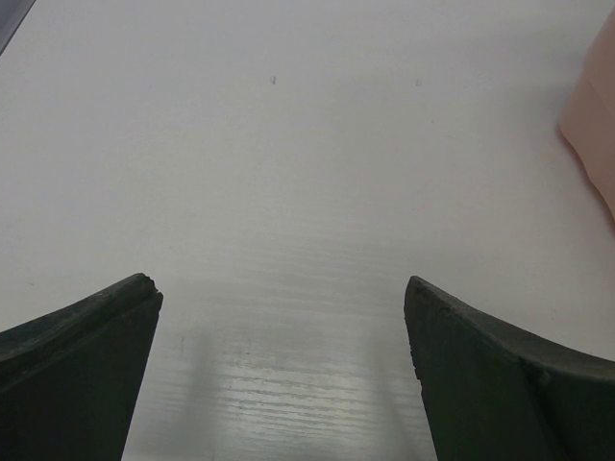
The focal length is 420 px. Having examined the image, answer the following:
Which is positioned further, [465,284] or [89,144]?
[89,144]

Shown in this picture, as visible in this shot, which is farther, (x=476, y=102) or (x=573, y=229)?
(x=476, y=102)

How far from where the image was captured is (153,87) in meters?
0.266

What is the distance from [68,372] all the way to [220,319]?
105 millimetres

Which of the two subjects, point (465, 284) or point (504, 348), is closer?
point (504, 348)

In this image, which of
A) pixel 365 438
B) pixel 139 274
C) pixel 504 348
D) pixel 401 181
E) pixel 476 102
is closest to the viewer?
pixel 504 348

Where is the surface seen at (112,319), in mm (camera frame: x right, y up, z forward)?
(-52, -24, 108)

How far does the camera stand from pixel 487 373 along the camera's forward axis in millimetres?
88

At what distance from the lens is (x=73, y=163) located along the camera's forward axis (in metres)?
0.234

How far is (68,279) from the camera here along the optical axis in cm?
19.8

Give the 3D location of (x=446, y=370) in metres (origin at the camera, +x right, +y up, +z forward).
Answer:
(0.036, -0.037, 0.110)

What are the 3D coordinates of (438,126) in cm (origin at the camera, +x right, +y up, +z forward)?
(7.7, 6.2, 25.0)

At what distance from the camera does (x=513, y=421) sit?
0.256 feet

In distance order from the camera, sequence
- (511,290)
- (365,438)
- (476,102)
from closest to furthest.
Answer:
(365,438) → (511,290) → (476,102)

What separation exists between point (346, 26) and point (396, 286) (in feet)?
0.652

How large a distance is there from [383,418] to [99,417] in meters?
0.113

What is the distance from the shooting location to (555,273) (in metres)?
0.203

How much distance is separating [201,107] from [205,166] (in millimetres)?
48

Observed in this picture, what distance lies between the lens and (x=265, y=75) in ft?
0.893

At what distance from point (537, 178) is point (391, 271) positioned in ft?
0.335

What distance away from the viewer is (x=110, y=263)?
203mm

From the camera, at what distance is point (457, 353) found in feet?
0.340

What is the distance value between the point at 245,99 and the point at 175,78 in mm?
52
